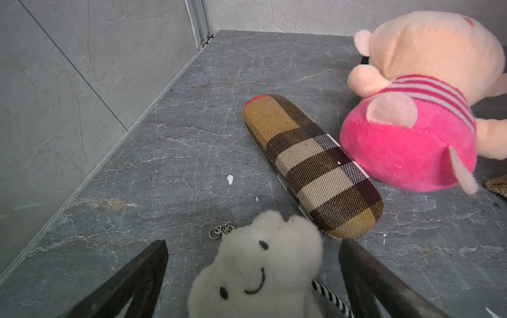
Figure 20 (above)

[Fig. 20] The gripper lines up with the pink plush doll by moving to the right.
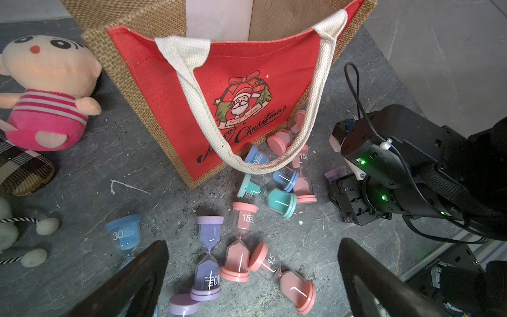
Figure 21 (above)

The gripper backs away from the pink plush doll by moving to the right.
